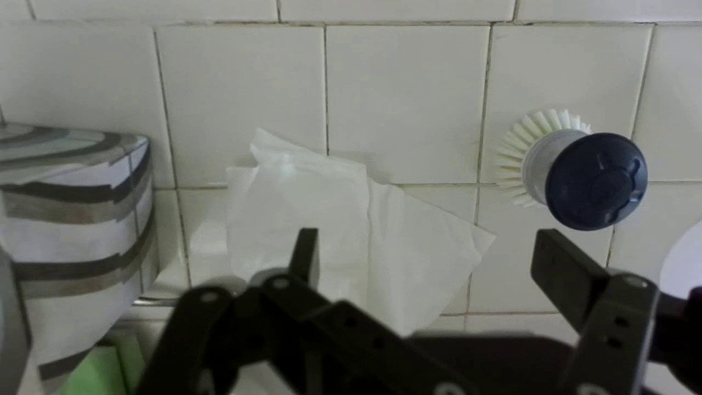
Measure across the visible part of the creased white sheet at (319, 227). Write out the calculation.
Actual size ≈ 19.8 cm
Edge pixels: (229, 196), (468, 279)
Size in pixels = √((468 - 229)² + (279 - 196)²) = 253 px
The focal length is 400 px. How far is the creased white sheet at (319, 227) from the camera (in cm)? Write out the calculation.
Distance from the camera = focal length × actual size / size in pixels = 400 × 19.8 / 253 = 31.3 cm
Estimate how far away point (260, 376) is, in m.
0.304
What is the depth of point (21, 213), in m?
0.174
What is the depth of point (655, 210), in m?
0.312
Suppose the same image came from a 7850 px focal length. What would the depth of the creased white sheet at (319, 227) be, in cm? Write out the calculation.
Distance from the camera = focal length × actual size / size in pixels = 7850 × 19.8 / 253 = 614.3 cm
